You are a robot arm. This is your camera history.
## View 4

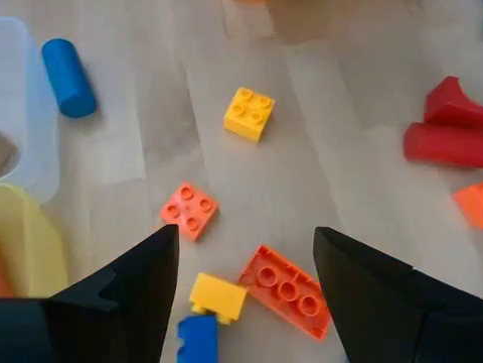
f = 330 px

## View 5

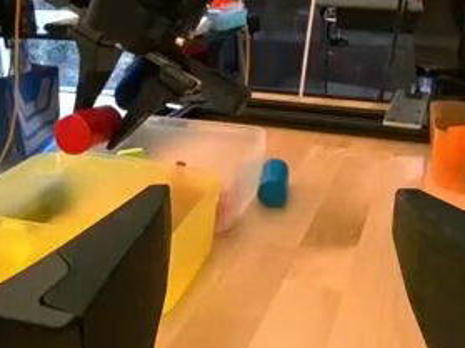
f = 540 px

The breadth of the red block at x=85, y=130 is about 1.2 inches.
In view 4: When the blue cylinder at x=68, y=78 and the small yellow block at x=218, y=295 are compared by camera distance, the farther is the blue cylinder.
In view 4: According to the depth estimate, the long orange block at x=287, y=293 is 8.4 inches from the camera.
